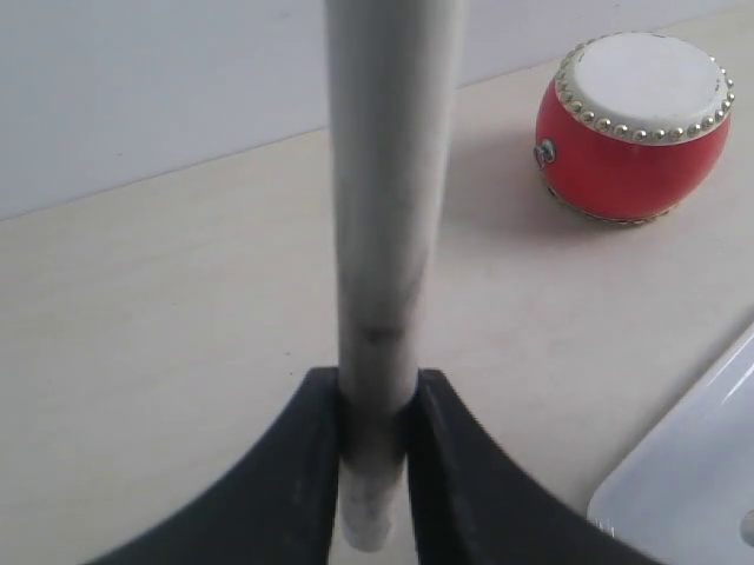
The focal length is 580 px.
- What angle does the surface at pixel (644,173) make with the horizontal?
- About 85 degrees.
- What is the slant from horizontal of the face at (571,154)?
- About 85 degrees.
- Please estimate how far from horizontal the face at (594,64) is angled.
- About 1 degree.
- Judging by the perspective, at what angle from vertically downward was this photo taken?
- About 34 degrees.
